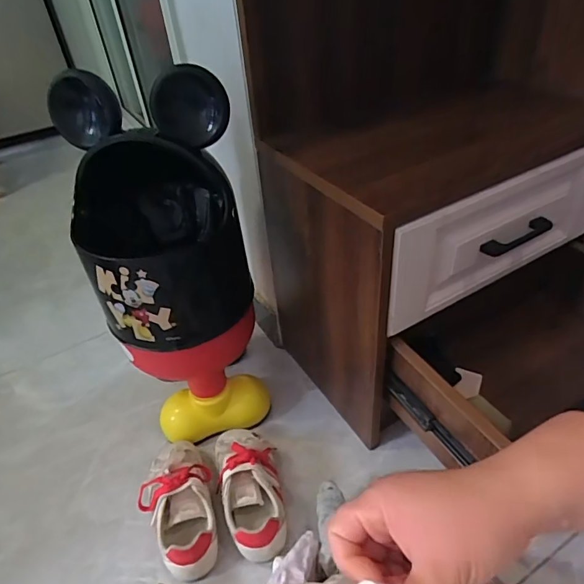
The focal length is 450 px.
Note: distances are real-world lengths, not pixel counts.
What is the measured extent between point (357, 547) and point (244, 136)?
2.016 feet

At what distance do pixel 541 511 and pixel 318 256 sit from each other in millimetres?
463

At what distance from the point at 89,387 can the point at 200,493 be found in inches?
15.84

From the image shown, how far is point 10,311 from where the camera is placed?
1.191 metres

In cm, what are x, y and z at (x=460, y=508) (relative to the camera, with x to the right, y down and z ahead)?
(9.4, 12.1, 25.2)

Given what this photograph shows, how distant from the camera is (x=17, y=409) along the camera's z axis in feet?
2.969

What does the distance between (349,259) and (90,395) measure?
623 mm

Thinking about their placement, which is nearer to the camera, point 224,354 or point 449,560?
point 449,560

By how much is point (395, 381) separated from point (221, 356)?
0.894ft

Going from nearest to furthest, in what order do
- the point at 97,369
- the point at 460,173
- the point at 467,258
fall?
the point at 460,173, the point at 467,258, the point at 97,369

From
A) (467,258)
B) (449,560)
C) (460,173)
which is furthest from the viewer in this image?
(467,258)

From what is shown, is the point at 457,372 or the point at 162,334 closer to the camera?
the point at 162,334

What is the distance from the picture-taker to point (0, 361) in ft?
3.352

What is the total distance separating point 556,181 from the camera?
2.018ft

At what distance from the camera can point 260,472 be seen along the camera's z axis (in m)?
0.660

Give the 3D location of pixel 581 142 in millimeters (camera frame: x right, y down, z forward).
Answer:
(388, -200, 607)

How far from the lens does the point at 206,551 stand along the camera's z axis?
611 millimetres

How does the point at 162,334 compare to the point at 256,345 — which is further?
the point at 256,345

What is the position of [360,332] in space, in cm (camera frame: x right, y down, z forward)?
(9.6, 5.6, 63.2)

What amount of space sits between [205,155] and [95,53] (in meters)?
2.070

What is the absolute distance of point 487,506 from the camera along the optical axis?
250mm

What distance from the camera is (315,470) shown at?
72.9 cm

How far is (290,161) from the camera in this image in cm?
60.7
